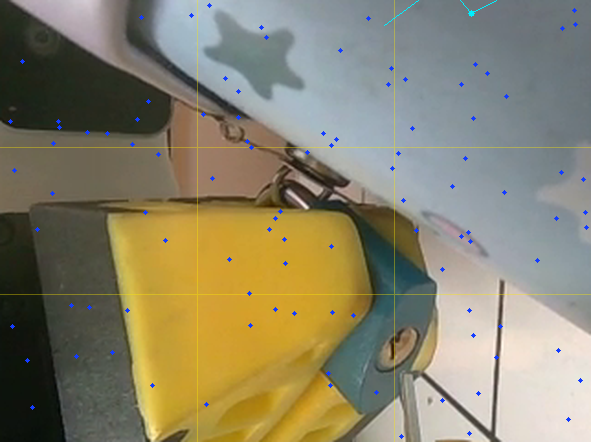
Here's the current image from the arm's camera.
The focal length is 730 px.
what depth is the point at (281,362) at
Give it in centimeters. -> About 10.5 cm.
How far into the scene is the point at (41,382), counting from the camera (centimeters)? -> About 15.5 cm.
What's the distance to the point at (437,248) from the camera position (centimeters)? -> About 37.0 cm.
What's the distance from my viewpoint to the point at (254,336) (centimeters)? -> About 10.6 cm.
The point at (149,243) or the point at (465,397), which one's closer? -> The point at (149,243).
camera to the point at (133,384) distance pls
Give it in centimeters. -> About 11.0 cm.
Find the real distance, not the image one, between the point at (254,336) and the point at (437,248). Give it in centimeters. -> About 27.6 cm.
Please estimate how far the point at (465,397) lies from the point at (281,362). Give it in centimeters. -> About 25.6 cm.
